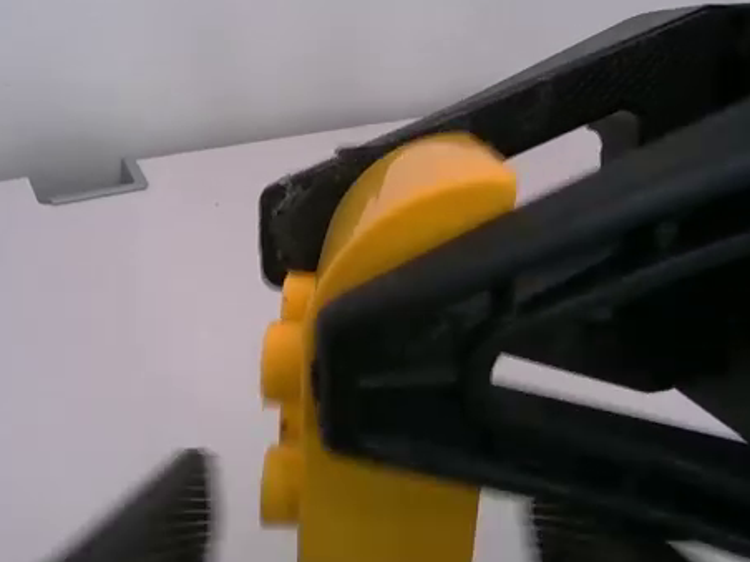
For the fingers to line up with the yellow curved block at <384, 532>, the hand should shift 0.1 cm right.
The range from the camera to the yellow curved block at <384, 532> is 7.1 cm.
